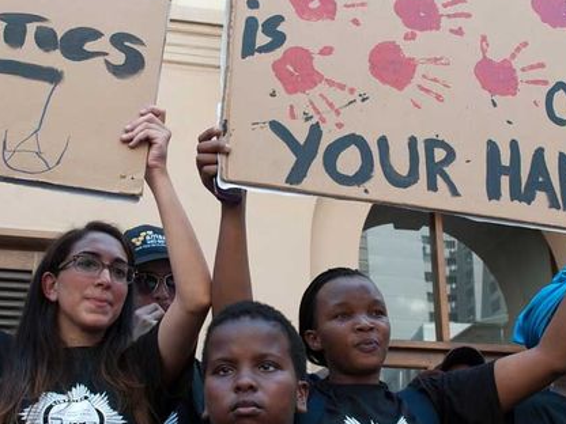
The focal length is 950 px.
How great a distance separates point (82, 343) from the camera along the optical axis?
2.24 meters

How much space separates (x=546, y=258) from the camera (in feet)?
19.8

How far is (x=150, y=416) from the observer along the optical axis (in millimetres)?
2121

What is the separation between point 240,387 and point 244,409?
5 centimetres

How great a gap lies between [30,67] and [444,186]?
1.11 m

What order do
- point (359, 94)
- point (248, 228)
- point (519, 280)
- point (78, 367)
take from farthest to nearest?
point (519, 280) > point (248, 228) > point (359, 94) > point (78, 367)

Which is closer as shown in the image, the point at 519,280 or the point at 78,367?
the point at 78,367

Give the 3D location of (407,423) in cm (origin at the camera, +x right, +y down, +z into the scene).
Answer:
(30, 51, 226)

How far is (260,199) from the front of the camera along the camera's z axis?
523 cm

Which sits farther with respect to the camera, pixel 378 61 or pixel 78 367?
pixel 378 61

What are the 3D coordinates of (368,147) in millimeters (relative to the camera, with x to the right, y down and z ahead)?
(226, -172, 2514)

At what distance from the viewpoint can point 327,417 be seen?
2223 mm

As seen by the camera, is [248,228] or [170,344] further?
[248,228]

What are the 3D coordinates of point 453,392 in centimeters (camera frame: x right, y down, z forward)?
(43, 45, 237)

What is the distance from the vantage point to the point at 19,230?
4.86 metres

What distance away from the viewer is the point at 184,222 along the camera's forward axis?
88.8 inches

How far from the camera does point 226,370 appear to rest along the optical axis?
2016 millimetres

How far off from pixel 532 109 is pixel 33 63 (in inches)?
54.4

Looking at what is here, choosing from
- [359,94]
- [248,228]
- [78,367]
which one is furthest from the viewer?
[248,228]

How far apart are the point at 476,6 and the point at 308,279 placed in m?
2.51

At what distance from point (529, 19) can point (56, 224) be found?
289cm

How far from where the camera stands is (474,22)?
2.81 meters

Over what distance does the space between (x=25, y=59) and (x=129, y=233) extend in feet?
3.06
